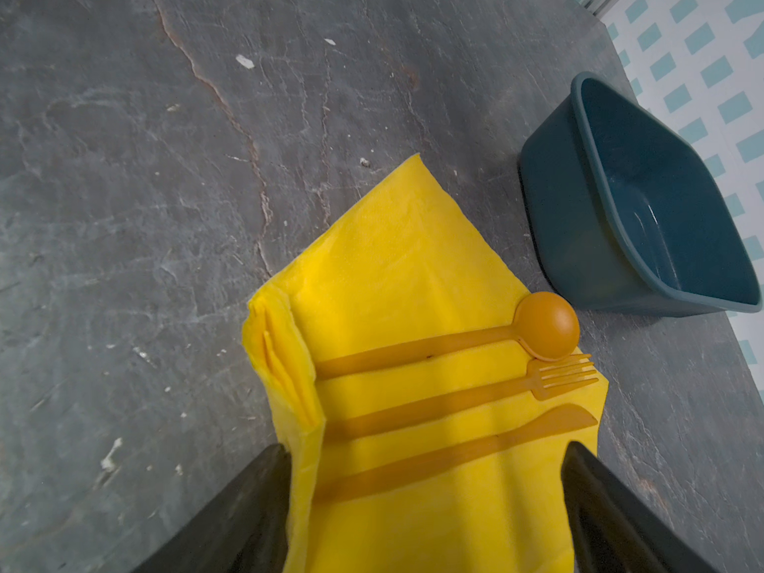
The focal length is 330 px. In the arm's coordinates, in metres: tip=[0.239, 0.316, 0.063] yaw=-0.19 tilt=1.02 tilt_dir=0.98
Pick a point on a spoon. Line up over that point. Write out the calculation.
Spoon: at (544, 328)
Spot straight below the gripper: (353, 461)
Offset right in the picture ≈ 0.111 m
Offset up in the picture ≈ 0.065 m
Picture right, in the arm's axes = (cos(yaw), sin(yaw)) = (cos(-0.19), sin(-0.19)) = (0.982, -0.189)
Picture up, in the arm's axes = (-sin(yaw), cos(yaw)) = (0.189, 0.982)
Move = offset right * picture right + offset up * picture up = 0.111 * (0.982, -0.189) + 0.065 * (0.189, 0.982) = (0.121, 0.043) m
Goal = tip + move = (0.239, 0.316) + (0.121, 0.043) = (0.360, 0.359) m
Distance to move = sqrt(0.121^2 + 0.043^2) = 0.128 m
Lined up before the move (within 0.02 m)? 0.128 >= 0.02, so no
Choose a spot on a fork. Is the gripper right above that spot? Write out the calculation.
Fork: at (550, 379)
Spot straight below the gripper: (353, 461)
Offset right in the picture ≈ 0.126 m
Offset up in the picture ≈ 0.039 m
Picture right, in the arm's axes = (cos(yaw), sin(yaw)) = (cos(-0.19), sin(-0.19)) = (0.982, -0.189)
Picture up, in the arm's axes = (-sin(yaw), cos(yaw)) = (0.189, 0.982)
Move = offset right * picture right + offset up * picture up = 0.126 * (0.982, -0.189) + 0.039 * (0.189, 0.982) = (0.131, 0.014) m
Goal = tip + move = (0.239, 0.316) + (0.131, 0.014) = (0.370, 0.330) m
Distance to move = sqrt(0.131^2 + 0.014^2) = 0.132 m
Lined up (within 0.02 m)? 0.132 >= 0.02, so no
